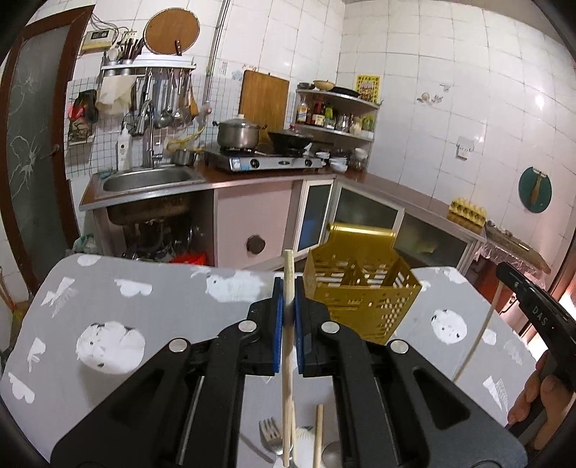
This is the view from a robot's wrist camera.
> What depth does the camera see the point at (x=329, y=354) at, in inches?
2.6
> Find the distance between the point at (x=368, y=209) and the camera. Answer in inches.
56.0
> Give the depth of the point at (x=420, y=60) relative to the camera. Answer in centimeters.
122.2
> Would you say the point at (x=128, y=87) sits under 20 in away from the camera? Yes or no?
No
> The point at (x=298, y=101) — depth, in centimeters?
171.5
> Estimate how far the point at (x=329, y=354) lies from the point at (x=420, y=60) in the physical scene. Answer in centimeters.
218.4
